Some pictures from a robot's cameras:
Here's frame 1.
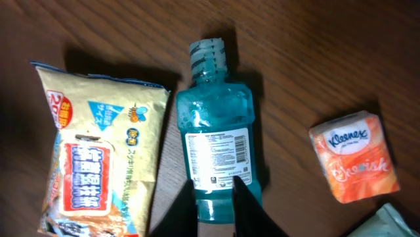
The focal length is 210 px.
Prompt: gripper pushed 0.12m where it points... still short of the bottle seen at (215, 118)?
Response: No.

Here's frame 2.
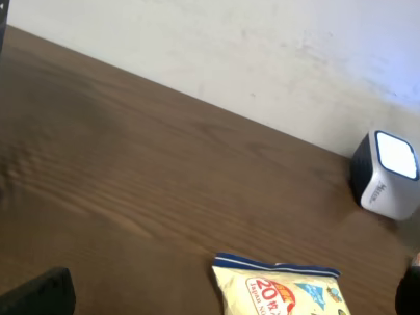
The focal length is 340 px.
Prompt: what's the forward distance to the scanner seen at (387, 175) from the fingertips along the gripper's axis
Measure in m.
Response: Looks like 0.358m.

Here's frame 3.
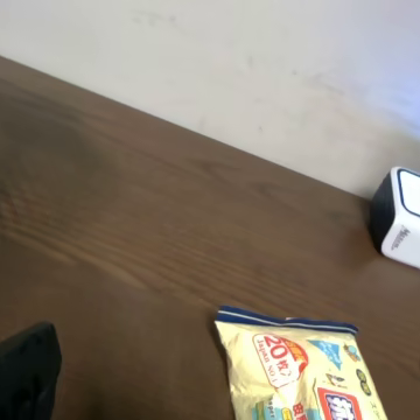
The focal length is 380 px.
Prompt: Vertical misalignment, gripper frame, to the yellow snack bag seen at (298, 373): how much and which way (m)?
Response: That's 0.139m down, gripper frame.

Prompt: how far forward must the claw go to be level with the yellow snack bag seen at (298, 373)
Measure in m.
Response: It's 0.110m.

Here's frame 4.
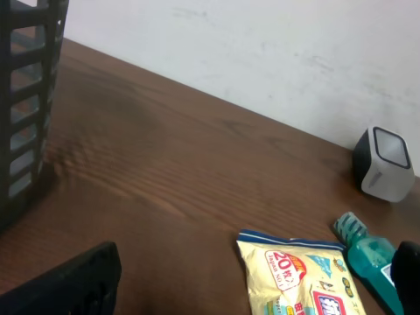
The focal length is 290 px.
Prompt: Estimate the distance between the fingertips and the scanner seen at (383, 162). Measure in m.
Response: Estimated at 0.447m.

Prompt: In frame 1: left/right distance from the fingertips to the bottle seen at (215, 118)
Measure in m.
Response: Close to 0.005m to the right.

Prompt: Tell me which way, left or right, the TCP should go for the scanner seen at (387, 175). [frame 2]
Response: That's right.

